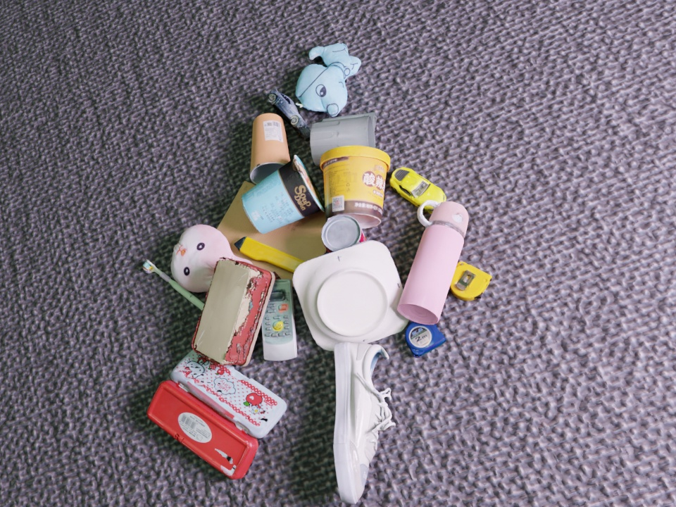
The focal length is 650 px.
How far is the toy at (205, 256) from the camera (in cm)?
114.8
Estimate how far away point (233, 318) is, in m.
1.022
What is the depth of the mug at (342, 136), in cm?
116.2
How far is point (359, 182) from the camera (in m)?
1.037
